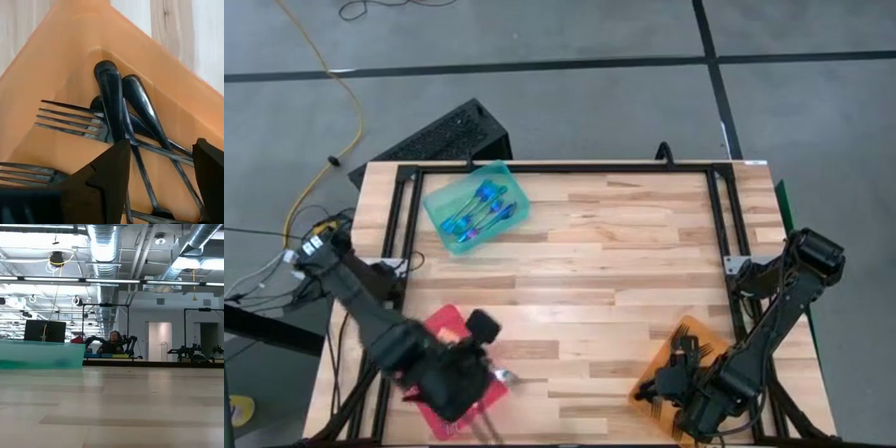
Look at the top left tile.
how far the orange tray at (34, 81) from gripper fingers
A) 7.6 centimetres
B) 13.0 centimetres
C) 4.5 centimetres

B) 13.0 centimetres

